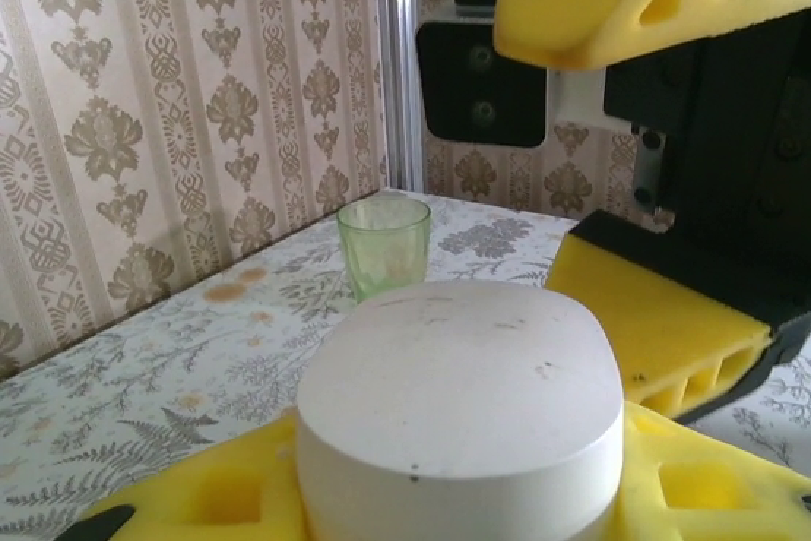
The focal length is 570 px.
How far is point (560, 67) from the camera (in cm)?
6.9
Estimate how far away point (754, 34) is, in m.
0.125
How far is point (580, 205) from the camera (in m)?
0.781
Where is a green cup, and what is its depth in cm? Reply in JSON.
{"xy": [380, 246], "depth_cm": 47.8}
